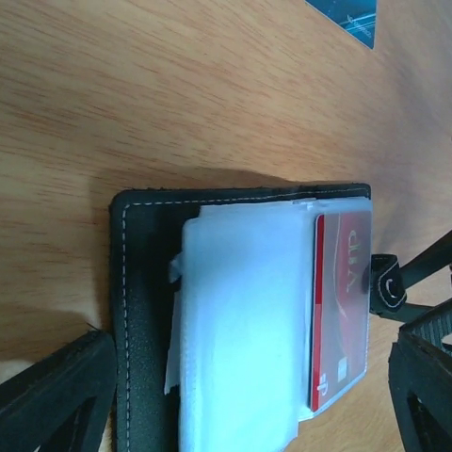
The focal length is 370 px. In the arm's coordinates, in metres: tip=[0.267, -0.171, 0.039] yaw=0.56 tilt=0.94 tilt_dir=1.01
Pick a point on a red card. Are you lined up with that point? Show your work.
Red card: pixel (343, 234)
Spot straight below the gripper: (204, 335)
Gap right in the image ~ 0.084 m
Gap up in the image ~ 0.022 m
Image right, in the arm's axes = (cos(yaw), sin(yaw)) = (cos(0.56), sin(0.56)) = (0.847, 0.531)
Image up, in the arm's axes = (-sin(yaw), cos(yaw)) = (-0.531, 0.847)
Move = gap right * image right + gap up * image up = 0.084 * (0.847, 0.531) + 0.022 * (-0.531, 0.847) = (0.059, 0.063) m
New position = tip + move = (0.267, -0.171) + (0.059, 0.063) = (0.326, -0.108) m
Distance to move = sqrt(0.059**2 + 0.063**2) = 0.086 m
Lined up (within 0.02 m)? 0.086 >= 0.02, so no
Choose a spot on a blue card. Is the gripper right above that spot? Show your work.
Blue card: pixel (351, 14)
Spot straight below the gripper: (204, 335)
Gap right in the image ~ 0.107 m
Gap up in the image ~ 0.129 m
Image right, in the arm's axes = (cos(yaw), sin(yaw)) = (cos(0.56), sin(0.56)) = (0.847, 0.531)
Image up, in the arm's axes = (-sin(yaw), cos(yaw)) = (-0.531, 0.847)
Move = gap right * image right + gap up * image up = 0.107 * (0.847, 0.531) + 0.129 * (-0.531, 0.847) = (0.022, 0.166) m
New position = tip + move = (0.267, -0.171) + (0.022, 0.166) = (0.289, -0.005) m
Distance to move = sqrt(0.022**2 + 0.166**2) = 0.167 m
Lined up (within 0.02 m)? 0.167 >= 0.02, so no
